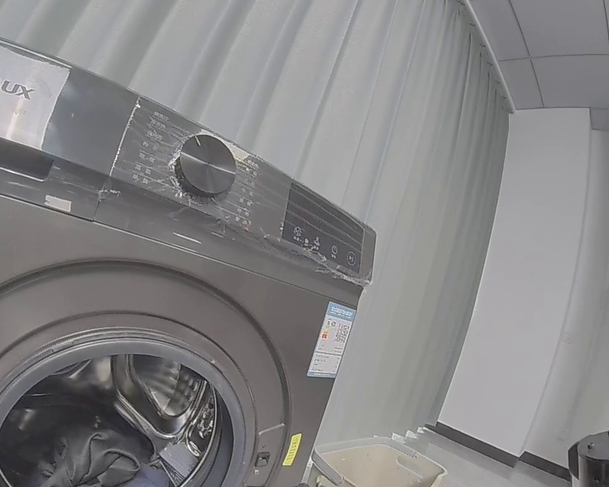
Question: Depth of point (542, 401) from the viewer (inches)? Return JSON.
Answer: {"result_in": 73.5}

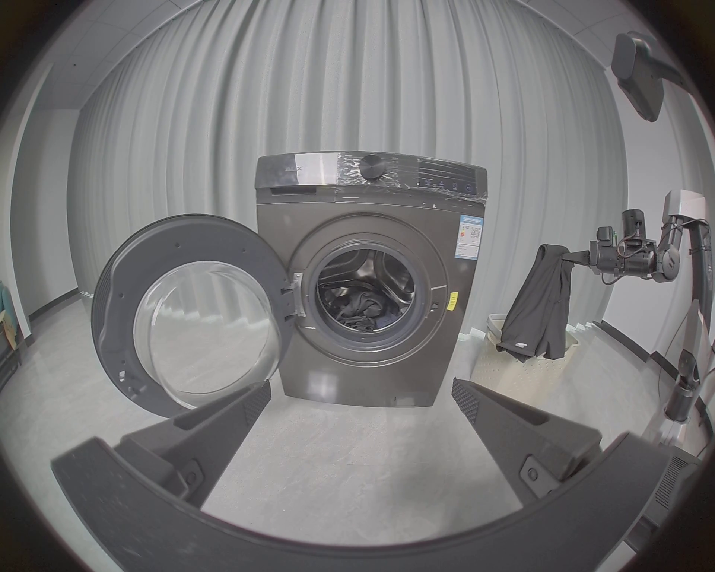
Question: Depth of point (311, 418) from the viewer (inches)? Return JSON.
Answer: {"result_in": 24.8}

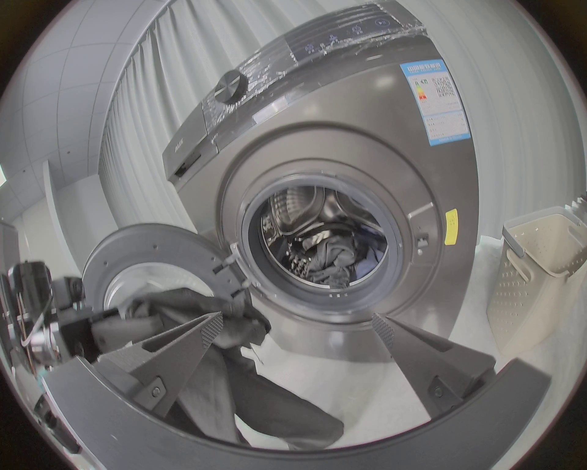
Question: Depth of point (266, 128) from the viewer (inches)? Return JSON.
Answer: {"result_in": 8.3}

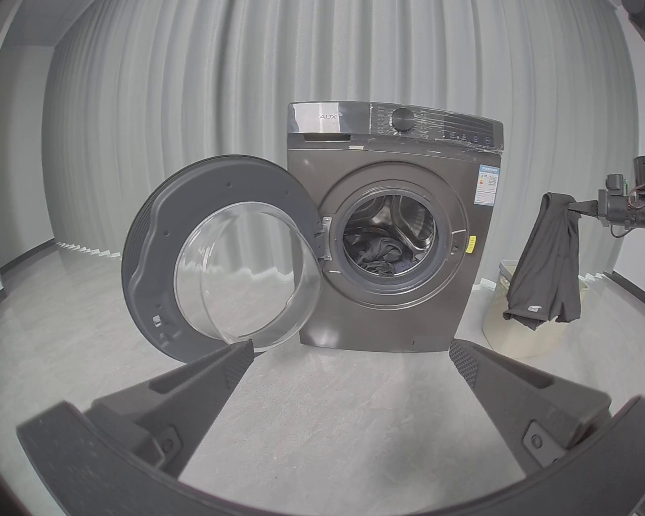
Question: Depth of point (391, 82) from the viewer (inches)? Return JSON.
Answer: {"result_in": 29.7}

